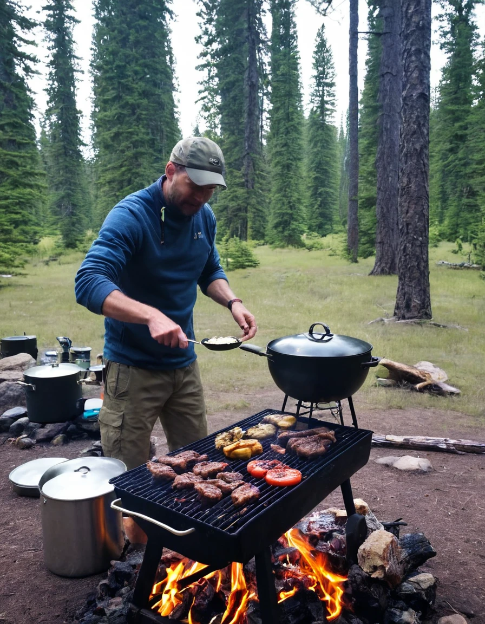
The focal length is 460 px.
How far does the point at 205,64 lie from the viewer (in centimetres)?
2430

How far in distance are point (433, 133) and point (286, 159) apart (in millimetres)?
9234

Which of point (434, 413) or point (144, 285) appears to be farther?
point (434, 413)

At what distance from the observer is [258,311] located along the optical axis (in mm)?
11617

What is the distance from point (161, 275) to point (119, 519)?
1517 millimetres

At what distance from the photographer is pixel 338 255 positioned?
22688mm

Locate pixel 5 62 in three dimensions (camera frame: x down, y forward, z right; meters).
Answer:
(-9.49, 17.36, -9.04)

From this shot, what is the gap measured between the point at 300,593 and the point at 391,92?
16023 millimetres

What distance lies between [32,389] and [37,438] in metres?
0.54

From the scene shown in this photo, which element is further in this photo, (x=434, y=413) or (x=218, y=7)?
(x=218, y=7)

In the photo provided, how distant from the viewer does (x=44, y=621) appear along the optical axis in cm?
239

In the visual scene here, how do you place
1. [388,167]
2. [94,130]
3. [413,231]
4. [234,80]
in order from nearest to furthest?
[413,231] < [388,167] < [234,80] < [94,130]

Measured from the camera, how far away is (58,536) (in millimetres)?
2707

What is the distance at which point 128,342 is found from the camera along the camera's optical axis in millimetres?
2719

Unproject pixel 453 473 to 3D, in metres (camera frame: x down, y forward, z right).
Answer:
(1.45, 4.10, 1.90)

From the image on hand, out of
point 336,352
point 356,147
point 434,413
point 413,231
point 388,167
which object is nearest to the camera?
point 336,352

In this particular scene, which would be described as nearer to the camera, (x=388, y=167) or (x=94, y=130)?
(x=388, y=167)

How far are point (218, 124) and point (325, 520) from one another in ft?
89.8

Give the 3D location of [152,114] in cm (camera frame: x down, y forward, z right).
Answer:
(-1042, 2402, -472)

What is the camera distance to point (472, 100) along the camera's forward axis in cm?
2388

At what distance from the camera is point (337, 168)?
1543 inches

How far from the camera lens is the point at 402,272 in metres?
9.60

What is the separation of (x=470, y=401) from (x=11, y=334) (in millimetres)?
8975
